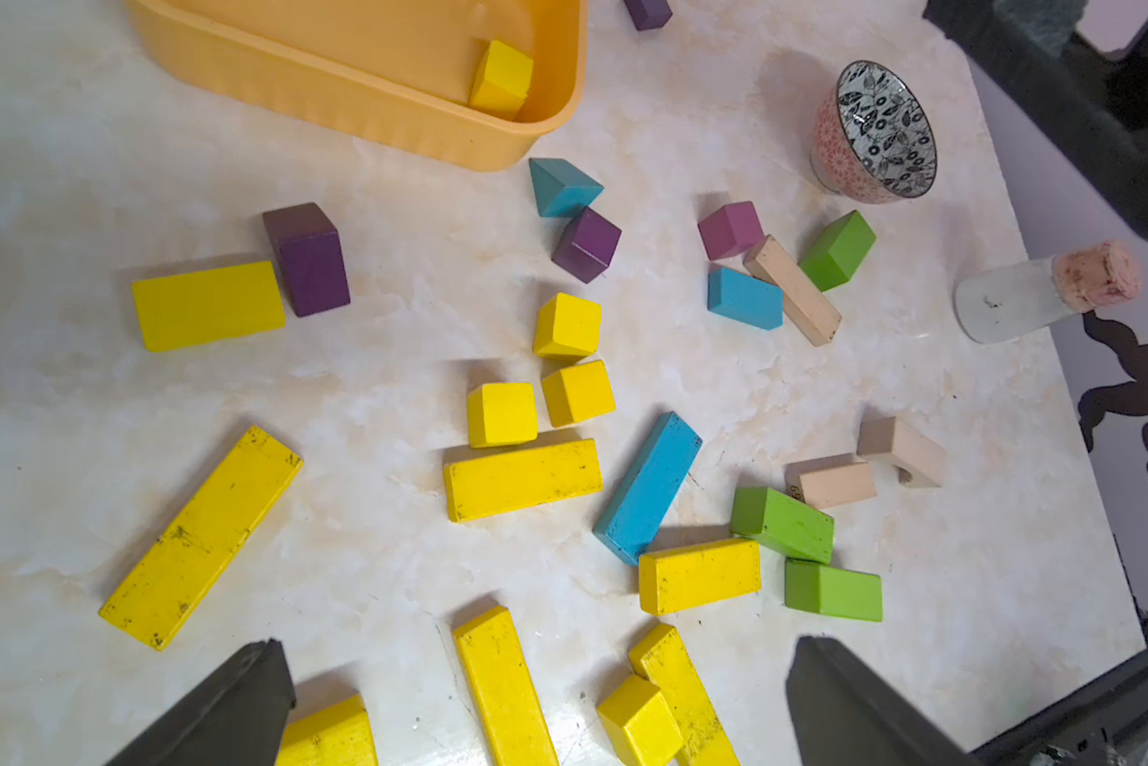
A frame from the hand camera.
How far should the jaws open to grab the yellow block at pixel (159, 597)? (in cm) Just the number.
2.9
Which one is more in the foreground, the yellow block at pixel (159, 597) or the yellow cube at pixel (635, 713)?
yellow block
